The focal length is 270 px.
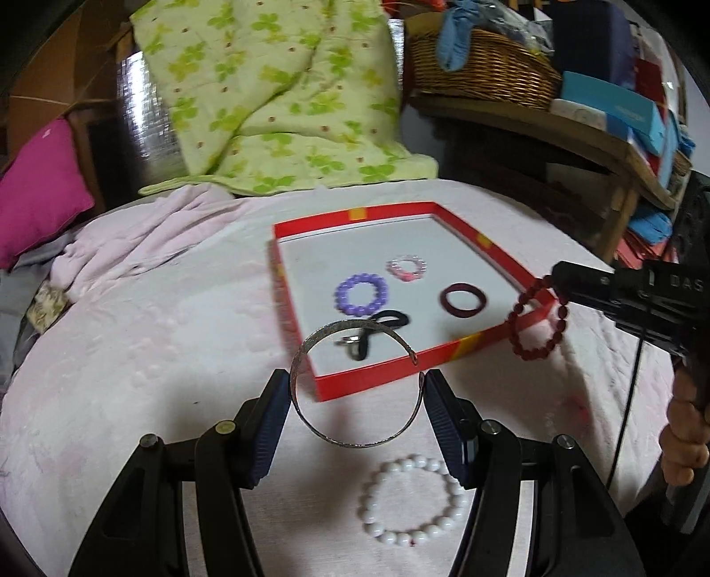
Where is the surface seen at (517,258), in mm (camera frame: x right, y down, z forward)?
(243, -68, 353)

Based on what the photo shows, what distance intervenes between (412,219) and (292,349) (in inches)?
11.48

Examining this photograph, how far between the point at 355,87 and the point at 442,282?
79.8cm

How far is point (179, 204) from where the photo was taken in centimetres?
41.1

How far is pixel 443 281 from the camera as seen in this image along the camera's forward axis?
294 mm

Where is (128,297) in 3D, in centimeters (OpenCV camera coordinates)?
(-34.3, -1.1, 30.8)

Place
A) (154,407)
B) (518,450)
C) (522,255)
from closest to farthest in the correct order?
(518,450)
(154,407)
(522,255)

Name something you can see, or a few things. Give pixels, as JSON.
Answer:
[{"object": "black hair tie", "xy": [363, 345]}, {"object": "dark red bead bracelet", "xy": [539, 320]}, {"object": "wooden shelf", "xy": [577, 133]}, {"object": "purple bead bracelet", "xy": [362, 294]}, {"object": "white bead bracelet", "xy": [411, 499]}, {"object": "silver bangle", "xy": [306, 355]}]

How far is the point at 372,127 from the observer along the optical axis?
72.8 cm

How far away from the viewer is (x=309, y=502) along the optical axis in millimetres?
139

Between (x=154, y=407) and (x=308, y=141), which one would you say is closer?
(x=154, y=407)

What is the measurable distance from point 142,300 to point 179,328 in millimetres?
117

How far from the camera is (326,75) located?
0.632 metres

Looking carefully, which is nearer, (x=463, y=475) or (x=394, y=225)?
(x=463, y=475)

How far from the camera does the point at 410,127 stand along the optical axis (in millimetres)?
885

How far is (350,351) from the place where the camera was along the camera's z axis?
22.4cm

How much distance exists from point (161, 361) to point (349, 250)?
25.6 cm

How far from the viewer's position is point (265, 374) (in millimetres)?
217
